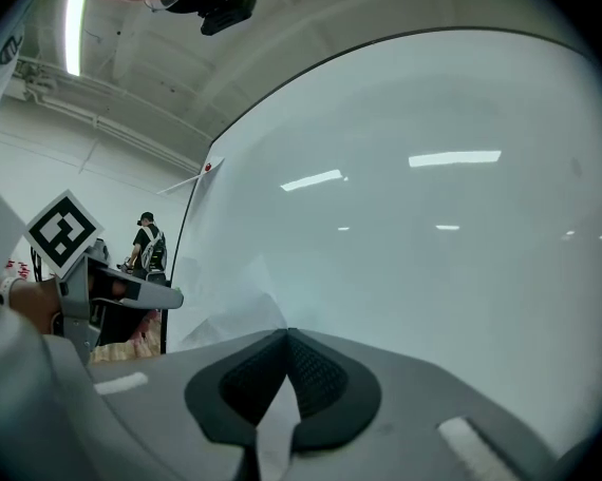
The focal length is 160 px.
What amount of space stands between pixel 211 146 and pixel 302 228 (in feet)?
1.836

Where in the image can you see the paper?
(275, 428)

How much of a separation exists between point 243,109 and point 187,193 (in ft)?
5.611

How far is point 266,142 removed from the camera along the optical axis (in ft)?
0.834

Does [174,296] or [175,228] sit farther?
[175,228]

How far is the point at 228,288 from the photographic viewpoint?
0.708ft

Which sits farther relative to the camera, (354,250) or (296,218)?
(296,218)

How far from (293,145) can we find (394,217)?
6.74 inches

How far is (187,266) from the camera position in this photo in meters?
0.342

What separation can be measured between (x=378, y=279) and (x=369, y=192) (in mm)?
73

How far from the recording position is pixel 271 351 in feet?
0.262

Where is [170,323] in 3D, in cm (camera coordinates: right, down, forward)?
(-40.0, 25.5, 36.5)

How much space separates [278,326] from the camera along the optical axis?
152 millimetres

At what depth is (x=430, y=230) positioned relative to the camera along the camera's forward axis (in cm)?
9.9

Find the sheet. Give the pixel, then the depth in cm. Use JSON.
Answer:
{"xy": [230, 310], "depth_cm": 20.1}

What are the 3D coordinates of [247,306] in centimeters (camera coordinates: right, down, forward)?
(-6.6, 8.3, 18.3)

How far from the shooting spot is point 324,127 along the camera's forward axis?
182 millimetres

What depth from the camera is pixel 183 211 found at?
93.42 inches
